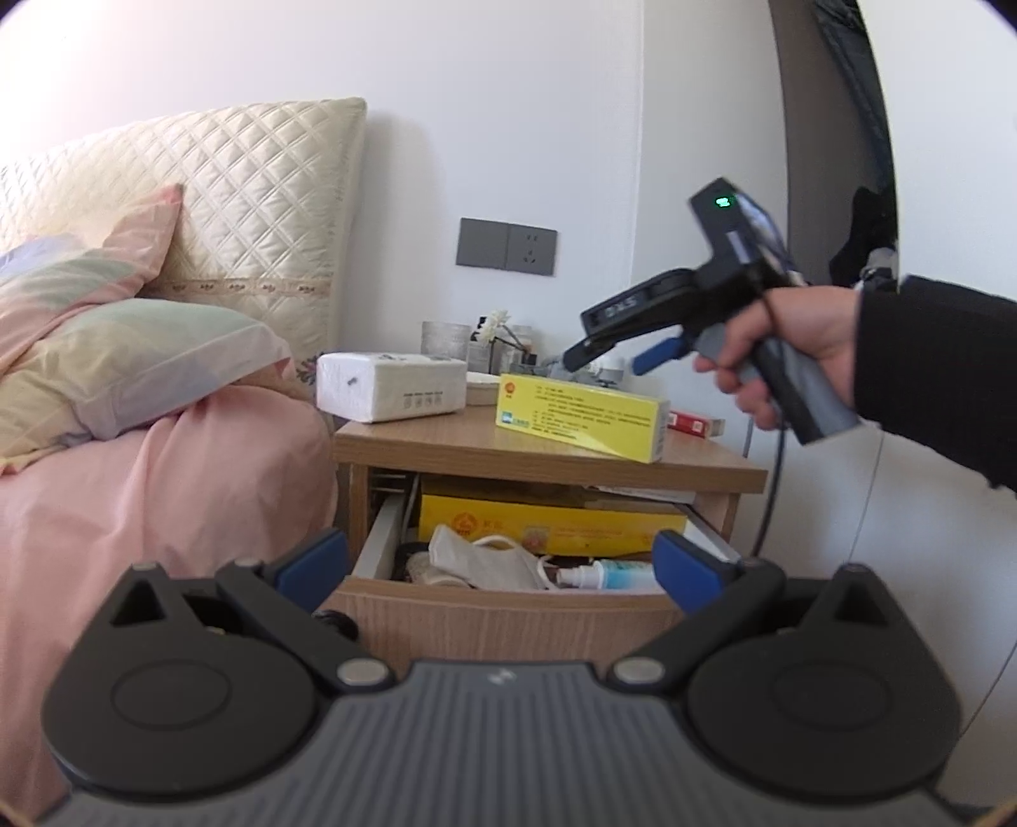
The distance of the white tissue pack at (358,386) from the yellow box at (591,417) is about 8.2 in.
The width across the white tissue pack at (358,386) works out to 2.3 in.
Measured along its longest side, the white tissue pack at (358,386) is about 6.2 in.
